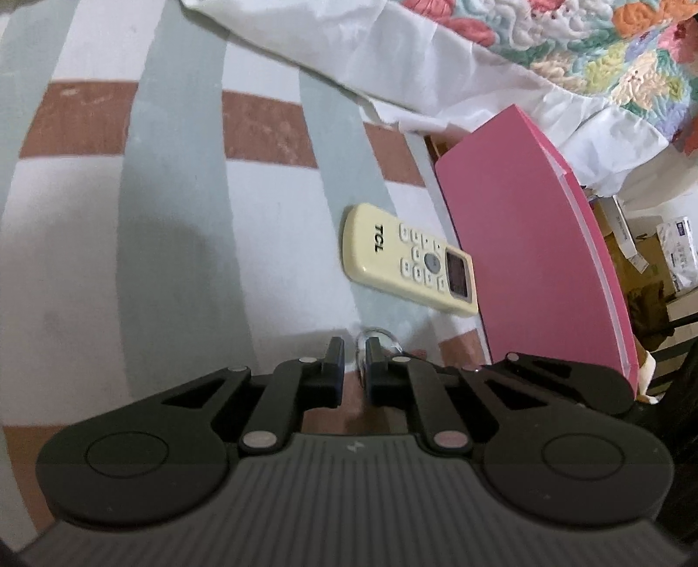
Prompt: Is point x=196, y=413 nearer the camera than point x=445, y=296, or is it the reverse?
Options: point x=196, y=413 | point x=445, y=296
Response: point x=196, y=413

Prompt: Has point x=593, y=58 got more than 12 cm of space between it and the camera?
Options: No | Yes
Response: Yes

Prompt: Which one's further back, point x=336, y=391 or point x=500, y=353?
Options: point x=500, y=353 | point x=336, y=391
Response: point x=500, y=353

